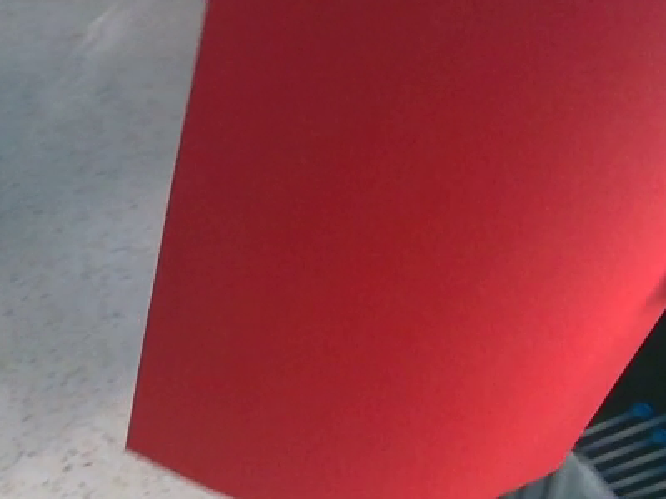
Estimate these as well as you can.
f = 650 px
(1) I'd like the distance from the camera to point column 197, row 488. Report lengths in m. Round it. Digits only.
Solution: 0.38
(2) I'd like the distance from the camera to point column 338, row 270. Report lengths in m. Round it. Digits only.
Solution: 0.17
(3) I'd like the distance from the camera to point column 483, row 301. Report lengths in m. Round it. Digits only.
Solution: 0.17
(4) I'd like the distance from the camera to point column 508, row 313. Report lengths in m. Round it. Digits only.
Solution: 0.17
(5) I'd like the distance from the camera to point column 387, row 493. Report lengths in m. Round it. Digits only.
Solution: 0.20
(6) I'd like the distance from the camera to point column 139, row 479. Report lengths in m. Round it. Digits only.
Solution: 0.35
